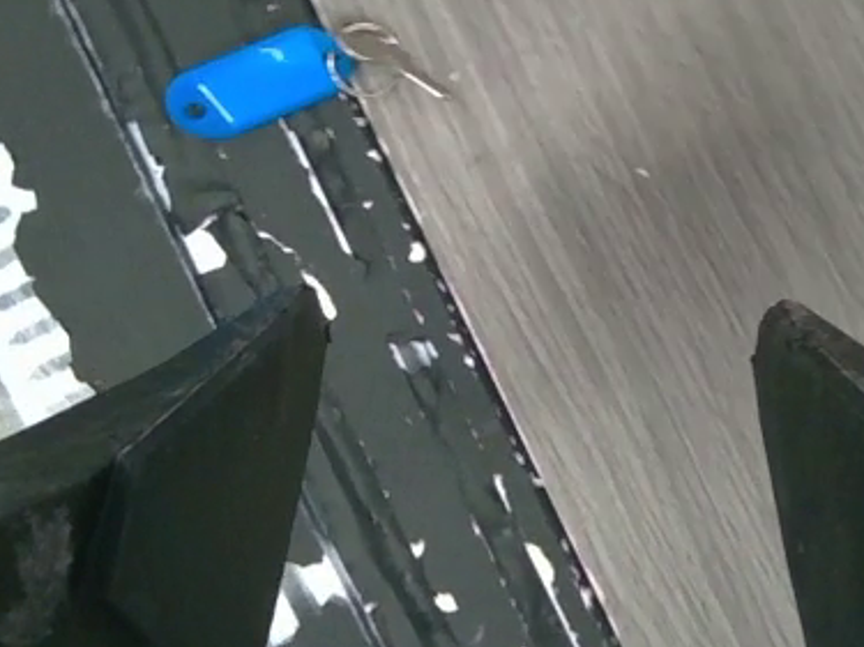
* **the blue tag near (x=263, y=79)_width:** 0.02m
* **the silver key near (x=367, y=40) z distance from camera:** 0.25m
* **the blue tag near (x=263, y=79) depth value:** 0.25m
